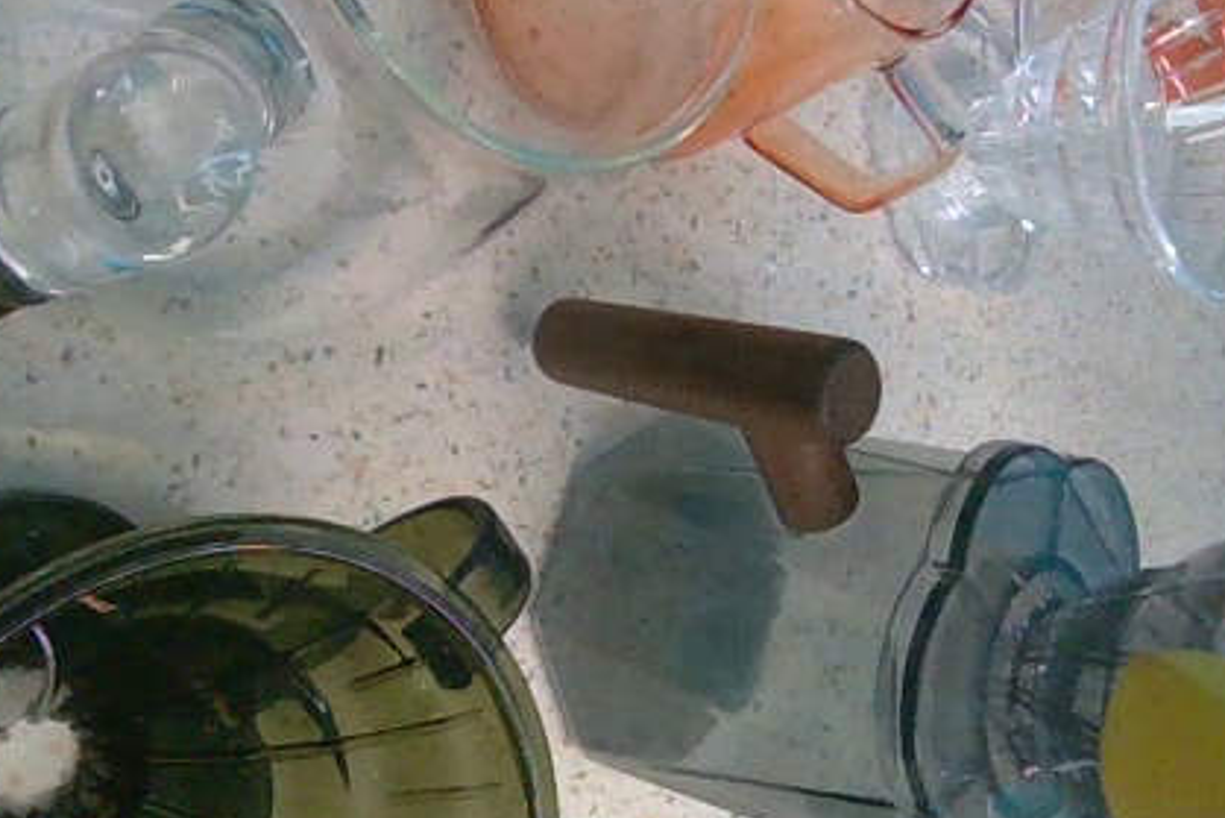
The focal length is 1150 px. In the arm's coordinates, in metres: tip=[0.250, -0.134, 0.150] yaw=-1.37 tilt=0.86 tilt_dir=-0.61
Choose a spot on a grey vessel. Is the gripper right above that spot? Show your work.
Grey vessel: at (842, 614)
Where the gripper would land: (185, 585)
Gap right in the picture ≈ 0.119 m
Gap up in the picture ≈ -0.017 m
Picture right, in the arm's axes = (cos(yaw), sin(yaw)) = (cos(-1.37), sin(-1.37)) = (0.199, -0.980)
Picture up, in the arm's axes = (-sin(yaw), cos(yaw)) = (0.980, 0.199)
Move = gap right × picture right + gap up × picture up = 0.119 × (0.199, -0.980) + (-0.017) × (0.980, 0.199) = (0.007, -0.120) m
New position = tip + move = (0.250, -0.134) + (0.007, -0.120) = (0.257, -0.254) m
Distance to move = √(0.007² + (-0.120)²) = 0.120 m
Lined up (within 0.02 m)? 0.120 ≥ 0.02, so no
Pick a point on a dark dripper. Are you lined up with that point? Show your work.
Dark dripper: at (288, 763)
Where the gripper would land: (185, 585)
Gap right in the picture ≈ 0.030 m
Gap up in the picture ≈ -0.037 m
Picture right, in the arm's axes = (cos(yaw), sin(yaw)) = (cos(-1.37), sin(-1.37)) = (0.199, -0.980)
Picture up, in the arm's axes = (-sin(yaw), cos(yaw)) = (0.980, 0.199)
Move = gap right × picture right + gap up × picture up = 0.030 × (0.199, -0.980) + (-0.037) × (0.980, 0.199) = (-0.030, -0.037) m
New position = tip + move = (0.250, -0.134) + (-0.030, -0.037) = (0.220, -0.171) m
Distance to move = √((-0.030)² + (-0.037)²) = 0.048 m
Lined up (within 0.02 m)? 0.048 ≥ 0.02, so no
